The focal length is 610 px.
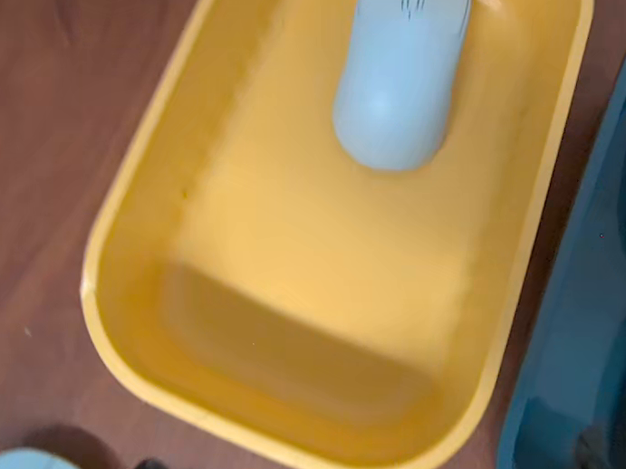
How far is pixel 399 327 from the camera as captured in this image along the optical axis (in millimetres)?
293

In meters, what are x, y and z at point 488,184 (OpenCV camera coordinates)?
(0.089, -0.024, 0.298)

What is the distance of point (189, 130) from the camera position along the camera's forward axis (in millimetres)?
286

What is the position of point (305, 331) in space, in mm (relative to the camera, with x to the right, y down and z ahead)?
(-2, 41, 297)

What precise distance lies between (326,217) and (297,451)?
0.11m

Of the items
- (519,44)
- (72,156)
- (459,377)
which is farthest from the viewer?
(72,156)

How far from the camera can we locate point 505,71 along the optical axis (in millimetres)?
308

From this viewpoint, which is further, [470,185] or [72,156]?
[72,156]

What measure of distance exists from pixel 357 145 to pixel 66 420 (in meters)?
0.18

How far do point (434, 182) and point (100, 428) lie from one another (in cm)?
18.9

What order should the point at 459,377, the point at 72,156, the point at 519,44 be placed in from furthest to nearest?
the point at 72,156 → the point at 519,44 → the point at 459,377

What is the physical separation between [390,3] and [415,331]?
14.9 centimetres

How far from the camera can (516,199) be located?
10.26 inches

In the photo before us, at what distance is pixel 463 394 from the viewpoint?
240 mm

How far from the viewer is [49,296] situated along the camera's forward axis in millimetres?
319

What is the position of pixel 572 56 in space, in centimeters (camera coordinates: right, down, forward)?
(11.1, -7.1, 24.3)

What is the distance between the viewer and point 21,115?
1.110ft

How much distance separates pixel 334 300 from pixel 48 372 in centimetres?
13.7

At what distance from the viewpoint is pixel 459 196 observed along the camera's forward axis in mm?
301

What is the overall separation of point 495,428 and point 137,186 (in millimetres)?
189

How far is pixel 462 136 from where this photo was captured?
12.03 inches

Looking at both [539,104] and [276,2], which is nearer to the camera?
[539,104]

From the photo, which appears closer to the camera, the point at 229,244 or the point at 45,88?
the point at 229,244
